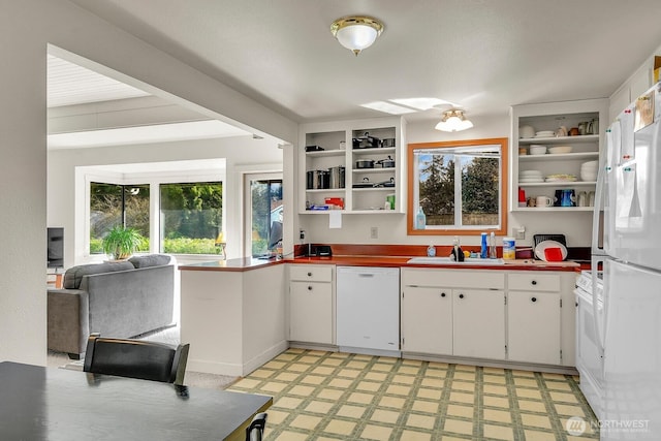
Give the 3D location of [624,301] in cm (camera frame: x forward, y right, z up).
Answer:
(181, 118, -32)

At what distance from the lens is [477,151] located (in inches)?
182

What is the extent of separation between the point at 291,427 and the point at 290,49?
7.68 feet

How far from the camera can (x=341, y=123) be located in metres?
4.72

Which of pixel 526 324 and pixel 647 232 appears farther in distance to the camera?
pixel 526 324

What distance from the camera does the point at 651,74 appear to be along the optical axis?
291 centimetres

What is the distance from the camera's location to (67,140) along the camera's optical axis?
580 cm

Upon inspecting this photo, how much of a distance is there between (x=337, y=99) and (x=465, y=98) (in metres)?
1.11

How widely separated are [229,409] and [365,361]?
3055 millimetres

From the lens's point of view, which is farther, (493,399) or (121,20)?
(493,399)

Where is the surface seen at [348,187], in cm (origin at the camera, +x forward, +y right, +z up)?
(468, 19, 34)

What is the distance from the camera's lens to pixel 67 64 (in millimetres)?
3637

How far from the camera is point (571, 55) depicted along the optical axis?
2.93 meters

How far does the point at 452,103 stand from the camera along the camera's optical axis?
4.04 metres

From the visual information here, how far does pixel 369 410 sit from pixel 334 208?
7.52 feet

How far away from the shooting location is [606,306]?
6.77ft

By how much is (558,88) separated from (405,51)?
5.15 feet

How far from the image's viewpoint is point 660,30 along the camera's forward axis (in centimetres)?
254

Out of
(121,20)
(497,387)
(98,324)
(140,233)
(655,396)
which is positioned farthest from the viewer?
(140,233)

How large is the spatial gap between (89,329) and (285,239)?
200 centimetres

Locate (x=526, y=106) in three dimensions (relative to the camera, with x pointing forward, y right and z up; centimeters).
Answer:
(410, 179, 104)

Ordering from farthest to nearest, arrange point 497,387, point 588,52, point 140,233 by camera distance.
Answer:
point 140,233 > point 497,387 > point 588,52

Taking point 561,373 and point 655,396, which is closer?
point 655,396
